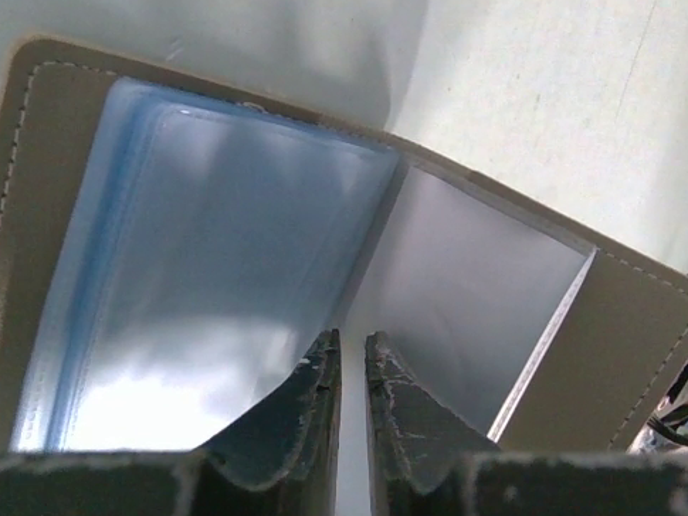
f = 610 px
Q: From this vantage point, how far off is the point at (x=600, y=253)?
(A) 5 inches (B) 9 inches (C) 3 inches (D) 16 inches
A: A
Q: What's the straight distance from the point at (x=229, y=65) over to the point at (x=680, y=58)?
(A) 11 inches (B) 6 inches
A: B
Q: Estimate the distance from the camera to the point at (x=680, y=58).
(A) 15 inches (B) 8 inches (C) 4 inches
A: B
Q: The point at (x=575, y=57) to the point at (x=600, y=253), how far? A rough figure will do.
A: 3 inches
Q: At what distance from the camera does the point at (x=575, y=57) appear?
(A) 14 inches (B) 7 inches
A: B
Q: Can you tell how far the point at (x=166, y=91) is from the camera?
(A) 2 inches (B) 4 inches
A: B
